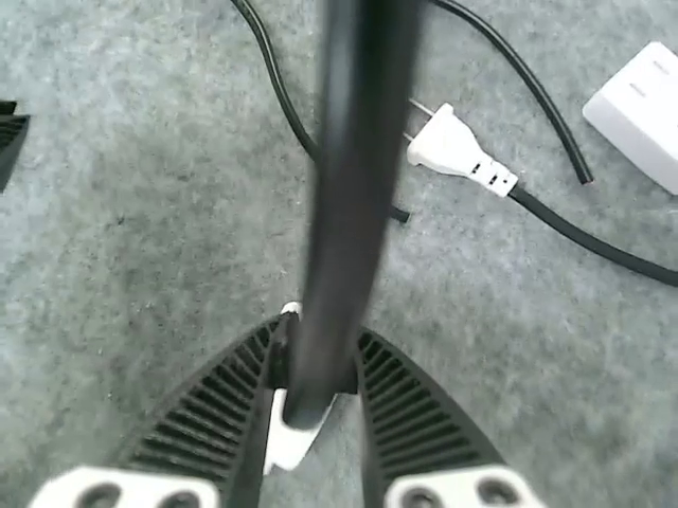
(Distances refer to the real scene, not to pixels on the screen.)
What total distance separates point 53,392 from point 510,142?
0.660 ft

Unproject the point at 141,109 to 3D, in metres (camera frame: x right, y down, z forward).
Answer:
(-0.080, -0.059, 0.202)

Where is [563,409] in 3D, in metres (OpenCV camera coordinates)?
(0.082, 0.057, 0.174)

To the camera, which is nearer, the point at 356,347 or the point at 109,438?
the point at 356,347

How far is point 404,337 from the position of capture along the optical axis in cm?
18.2

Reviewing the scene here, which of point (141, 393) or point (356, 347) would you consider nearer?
point (356, 347)

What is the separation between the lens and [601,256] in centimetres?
18.1

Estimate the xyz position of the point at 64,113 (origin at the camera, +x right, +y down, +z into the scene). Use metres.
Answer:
(-0.113, -0.057, 0.203)

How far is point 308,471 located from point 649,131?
171 millimetres

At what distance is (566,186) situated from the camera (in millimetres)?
185

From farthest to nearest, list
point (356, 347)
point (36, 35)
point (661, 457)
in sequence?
point (36, 35), point (661, 457), point (356, 347)

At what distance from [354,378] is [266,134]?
11.9 cm

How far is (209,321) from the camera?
0.189 metres

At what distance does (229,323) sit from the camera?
7.41 inches

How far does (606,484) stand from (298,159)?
0.165m

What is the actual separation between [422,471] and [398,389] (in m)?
0.022

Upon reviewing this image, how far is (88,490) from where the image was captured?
72mm

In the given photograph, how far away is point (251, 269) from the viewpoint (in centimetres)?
19.1

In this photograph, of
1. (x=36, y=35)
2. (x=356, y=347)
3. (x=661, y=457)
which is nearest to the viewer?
(x=356, y=347)

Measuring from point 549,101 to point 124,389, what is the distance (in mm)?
198

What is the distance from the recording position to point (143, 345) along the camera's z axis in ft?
0.622

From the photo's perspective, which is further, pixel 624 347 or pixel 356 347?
pixel 624 347

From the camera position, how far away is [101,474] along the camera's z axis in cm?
7.5
